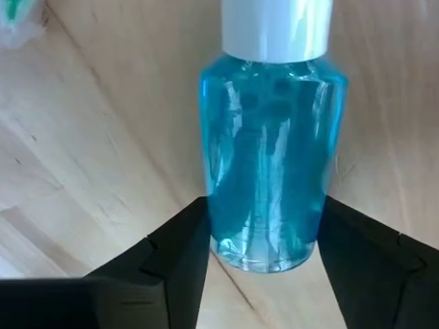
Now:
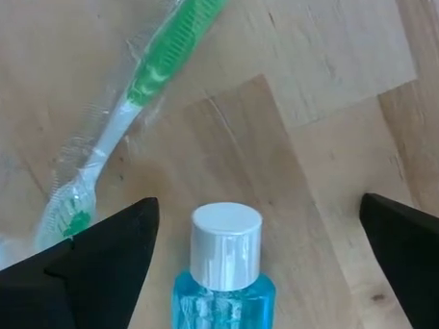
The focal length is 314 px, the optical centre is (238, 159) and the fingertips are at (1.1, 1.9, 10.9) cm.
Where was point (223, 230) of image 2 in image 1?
out of view
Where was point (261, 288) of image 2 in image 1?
[330, 69]
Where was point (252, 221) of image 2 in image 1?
out of view
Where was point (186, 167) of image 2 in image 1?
out of view
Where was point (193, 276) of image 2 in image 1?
[229, 52]
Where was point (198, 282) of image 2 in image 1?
[238, 56]
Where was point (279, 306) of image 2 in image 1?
[347, 106]
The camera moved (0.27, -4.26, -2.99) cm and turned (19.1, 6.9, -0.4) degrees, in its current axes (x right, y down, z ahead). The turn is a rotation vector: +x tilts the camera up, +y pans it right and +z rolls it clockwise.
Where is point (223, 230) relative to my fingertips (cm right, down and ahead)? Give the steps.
In image 1: out of view, so can't triangulate
Depth by eye ≈ 9.7 cm
Right of the camera = (x - centre x) · depth / focal length = (223 - 238) · 9.7 / 314 = -0.5 cm
Down from the camera = (y - centre y) · depth / focal length = (230 - 159) · 9.7 / 314 = 2.2 cm
From the fingertips = (right, down, depth) - fingertips = (-0.5, 2.2, 9.7) - (1.1, 1.9, 10.9) = (-1.6, 0.3, -1.2) cm
Is that point where the fingertips would close? yes
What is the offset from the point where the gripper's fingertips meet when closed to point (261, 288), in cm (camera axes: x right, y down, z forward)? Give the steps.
In image 1: (330, 69)
Lens distortion: small
With the camera's turn undone = (330, 69) rotated by (-19.1, -6.9, 0.4) degrees = (288, 178)
Parallax in y = 178 - 288 = -110 px
Pixels from centre = 178 - 159 = 19 px
Depth = (focal length · move down - pixels from centre · move ahead) / parallax = (314 · (-4.26) - 19 · (-2.99)) / (-110) = (-1337.64 - (-56.81)) / (-110) = -1280.83 / (-110) = 11.6 cm
Right of the camera = (x - centre x) · depth / focal length = (261 - 238) · 11.6 / 314 = 0.8 cm
Down from the camera = (y - centre y) · depth / focal length = (288 - 159) · 11.6 / 314 = 4.8 cm
From the fingertips = (right, down, depth) - fingertips = (0.8, 4.8, 11.6) - (1.1, 1.9, 10.9) = (-0.3, 2.9, 0.7) cm
Is that point where the fingertips would close? no
